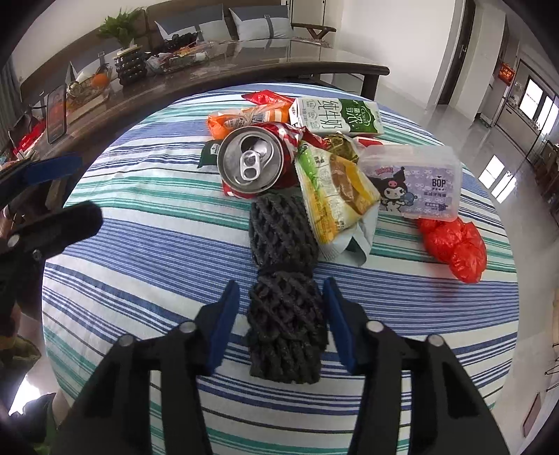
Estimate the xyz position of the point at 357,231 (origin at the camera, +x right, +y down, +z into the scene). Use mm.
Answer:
(56, -3, 148)

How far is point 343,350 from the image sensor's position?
0.076m

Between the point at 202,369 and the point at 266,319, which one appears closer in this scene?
the point at 202,369

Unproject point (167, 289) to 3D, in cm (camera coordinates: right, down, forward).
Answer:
(-8.4, 4.1, 14.4)

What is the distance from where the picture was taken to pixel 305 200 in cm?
14.3

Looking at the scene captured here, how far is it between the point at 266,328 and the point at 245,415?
0.072 metres

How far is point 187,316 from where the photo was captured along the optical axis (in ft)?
0.440

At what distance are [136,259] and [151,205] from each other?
0.061m

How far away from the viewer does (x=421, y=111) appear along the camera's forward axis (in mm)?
1579

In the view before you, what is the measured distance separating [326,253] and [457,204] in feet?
0.393

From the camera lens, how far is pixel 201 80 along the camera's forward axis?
1.151ft

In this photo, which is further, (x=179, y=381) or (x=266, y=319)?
(x=266, y=319)

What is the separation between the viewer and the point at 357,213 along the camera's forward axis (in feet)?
0.444

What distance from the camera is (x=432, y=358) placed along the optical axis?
53mm

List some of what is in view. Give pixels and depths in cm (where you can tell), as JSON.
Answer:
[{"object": "crushed red can", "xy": [253, 159], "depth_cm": 15.5}, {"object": "yellow snack wrapper", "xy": [335, 189], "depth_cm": 13.5}, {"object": "black foam net", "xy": [285, 280]}]

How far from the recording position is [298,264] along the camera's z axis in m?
0.121

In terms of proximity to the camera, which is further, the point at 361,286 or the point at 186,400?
the point at 361,286

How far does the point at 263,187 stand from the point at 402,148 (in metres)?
0.120
